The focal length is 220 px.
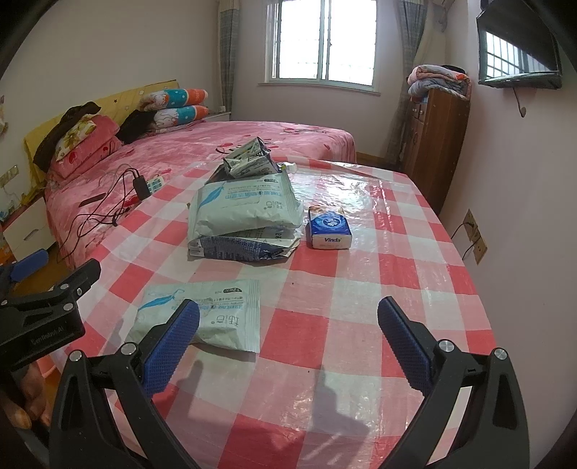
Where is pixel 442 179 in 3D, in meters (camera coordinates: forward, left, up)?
(1.258, -1.072, 0.418)

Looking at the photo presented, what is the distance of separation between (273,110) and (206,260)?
285.4cm

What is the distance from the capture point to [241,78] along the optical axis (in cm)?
242.0

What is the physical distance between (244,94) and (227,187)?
302.2 cm

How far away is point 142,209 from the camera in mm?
363

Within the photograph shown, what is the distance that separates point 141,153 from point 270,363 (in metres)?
1.488

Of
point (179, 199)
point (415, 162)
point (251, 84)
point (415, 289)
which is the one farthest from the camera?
point (251, 84)

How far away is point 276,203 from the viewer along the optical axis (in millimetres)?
263

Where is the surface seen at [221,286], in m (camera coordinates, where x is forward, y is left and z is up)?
(0.219, 0.071, -0.050)

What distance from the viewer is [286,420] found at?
130mm

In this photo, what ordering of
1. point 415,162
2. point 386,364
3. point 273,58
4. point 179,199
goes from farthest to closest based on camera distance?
point 273,58 > point 415,162 > point 179,199 > point 386,364

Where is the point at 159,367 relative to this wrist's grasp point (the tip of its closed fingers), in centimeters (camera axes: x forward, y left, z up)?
(-6.5, 5.1, -1.2)

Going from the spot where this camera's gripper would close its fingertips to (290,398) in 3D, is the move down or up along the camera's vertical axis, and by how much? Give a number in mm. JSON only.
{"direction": "down", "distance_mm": 92}

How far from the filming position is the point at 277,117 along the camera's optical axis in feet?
8.514

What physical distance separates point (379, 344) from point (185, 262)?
248mm

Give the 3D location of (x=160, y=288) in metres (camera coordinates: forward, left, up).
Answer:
(0.214, 0.146, -0.055)

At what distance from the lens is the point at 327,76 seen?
2.177 m

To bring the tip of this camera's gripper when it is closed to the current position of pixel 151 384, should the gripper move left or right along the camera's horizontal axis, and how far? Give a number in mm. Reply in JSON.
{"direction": "left", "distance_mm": 51}

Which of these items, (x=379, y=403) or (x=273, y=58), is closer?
(x=379, y=403)

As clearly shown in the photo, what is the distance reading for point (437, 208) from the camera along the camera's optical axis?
54.37 inches

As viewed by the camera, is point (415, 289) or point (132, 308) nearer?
point (132, 308)

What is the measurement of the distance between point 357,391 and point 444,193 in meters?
1.628

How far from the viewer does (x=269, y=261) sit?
274 millimetres

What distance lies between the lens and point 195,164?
553 millimetres

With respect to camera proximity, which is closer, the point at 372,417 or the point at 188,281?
the point at 372,417

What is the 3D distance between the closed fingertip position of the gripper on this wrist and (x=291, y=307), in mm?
97

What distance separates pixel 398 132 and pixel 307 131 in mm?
1374
